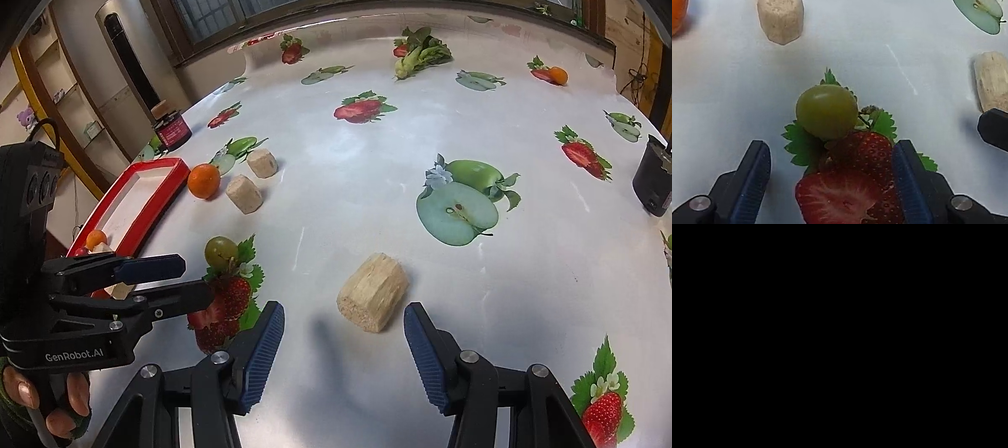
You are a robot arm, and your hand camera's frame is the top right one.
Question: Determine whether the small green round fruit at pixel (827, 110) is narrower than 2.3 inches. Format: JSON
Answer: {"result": true}

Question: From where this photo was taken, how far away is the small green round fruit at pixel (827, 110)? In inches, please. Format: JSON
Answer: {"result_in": 5.0}

